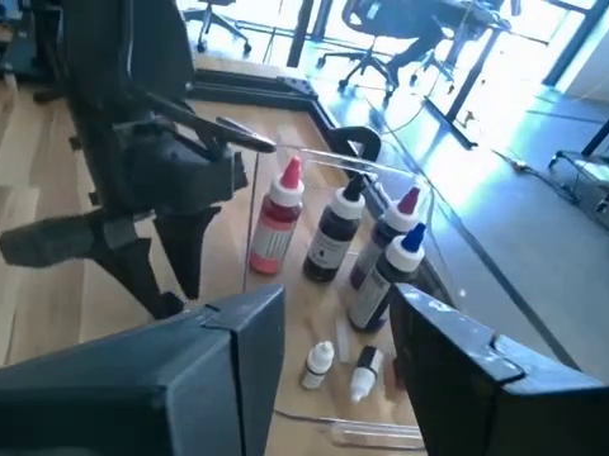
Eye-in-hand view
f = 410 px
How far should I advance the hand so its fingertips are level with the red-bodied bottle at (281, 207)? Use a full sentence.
Measured along the approach axis, the fingertips are short of the red-bodied bottle at (281, 207) by 9.6 in.

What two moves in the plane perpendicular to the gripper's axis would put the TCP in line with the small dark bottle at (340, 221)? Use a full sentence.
It's 0.8 in to the right and 2.6 in down in the gripper's frame.

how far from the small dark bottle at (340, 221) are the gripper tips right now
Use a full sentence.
The small dark bottle at (340, 221) lies roughly 10.1 in from the fingertips.

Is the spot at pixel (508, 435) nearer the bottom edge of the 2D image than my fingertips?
Yes.

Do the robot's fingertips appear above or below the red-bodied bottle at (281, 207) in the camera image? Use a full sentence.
The robot's fingertips appear below the red-bodied bottle at (281, 207) in the camera image.

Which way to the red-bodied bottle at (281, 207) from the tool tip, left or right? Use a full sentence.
From the hand's current position, the red-bodied bottle at (281, 207) is to the left.

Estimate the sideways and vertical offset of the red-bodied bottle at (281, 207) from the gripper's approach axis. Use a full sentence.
Move the gripper 1.3 in to the left and 2.0 in down.

